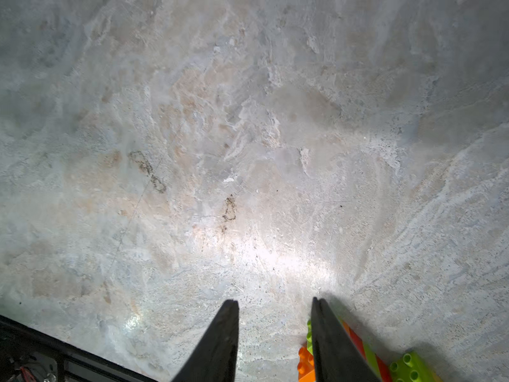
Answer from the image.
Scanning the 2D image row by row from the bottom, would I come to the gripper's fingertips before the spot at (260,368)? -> no
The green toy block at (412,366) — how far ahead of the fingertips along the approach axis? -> approx. 2.1 inches
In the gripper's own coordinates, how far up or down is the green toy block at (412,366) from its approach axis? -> down: 6.0 inches
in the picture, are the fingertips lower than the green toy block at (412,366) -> no
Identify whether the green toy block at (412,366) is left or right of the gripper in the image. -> right
